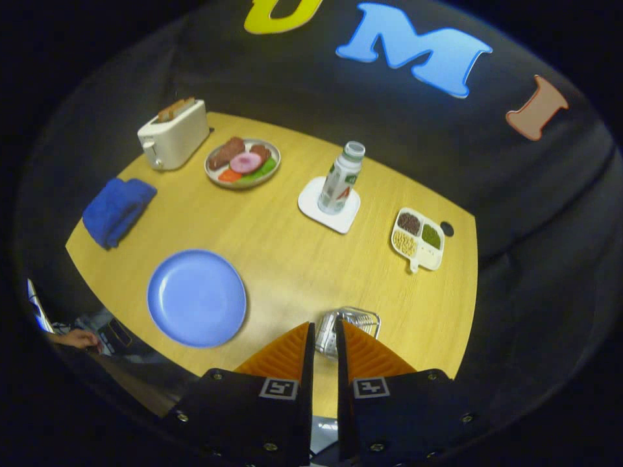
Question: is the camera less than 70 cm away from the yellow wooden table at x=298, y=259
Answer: Yep

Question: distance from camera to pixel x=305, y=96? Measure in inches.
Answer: 20.7 in

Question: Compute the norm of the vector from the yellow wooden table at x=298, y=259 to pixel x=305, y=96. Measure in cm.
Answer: 55.1 cm

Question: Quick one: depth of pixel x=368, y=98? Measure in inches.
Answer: 17.8 in

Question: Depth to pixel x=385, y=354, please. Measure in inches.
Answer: 3.5 in

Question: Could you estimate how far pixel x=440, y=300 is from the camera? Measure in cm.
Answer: 41.6 cm

